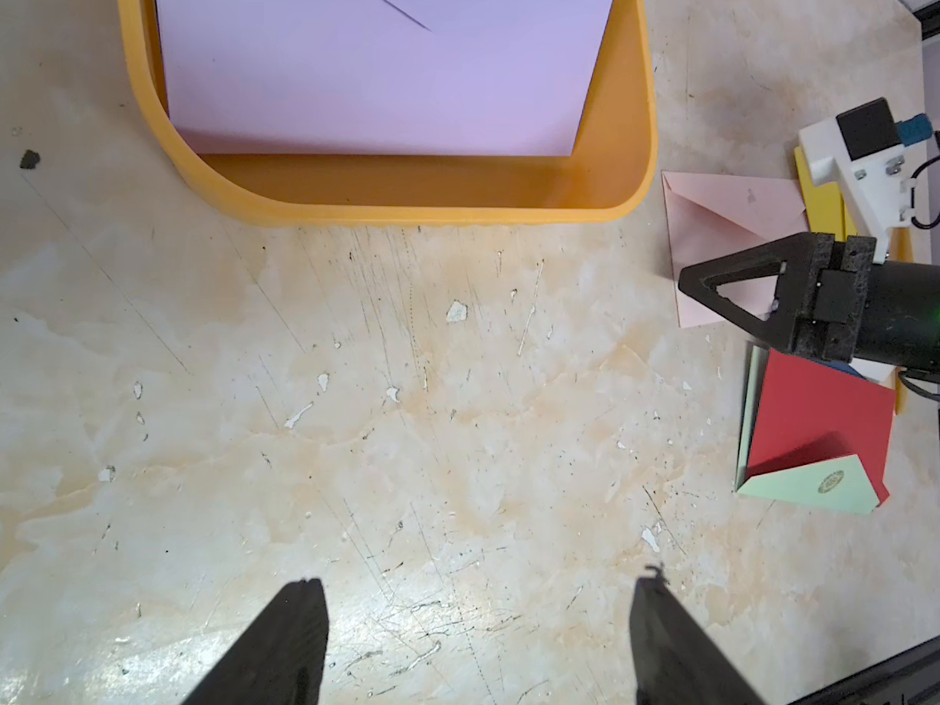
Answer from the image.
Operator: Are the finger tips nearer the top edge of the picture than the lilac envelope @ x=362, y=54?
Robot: No.
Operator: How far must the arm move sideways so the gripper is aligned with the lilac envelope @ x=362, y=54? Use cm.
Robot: For the lilac envelope @ x=362, y=54: 4.5 cm to the left.
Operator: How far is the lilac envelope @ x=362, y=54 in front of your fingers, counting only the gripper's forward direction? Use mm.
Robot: Close to 186 mm.
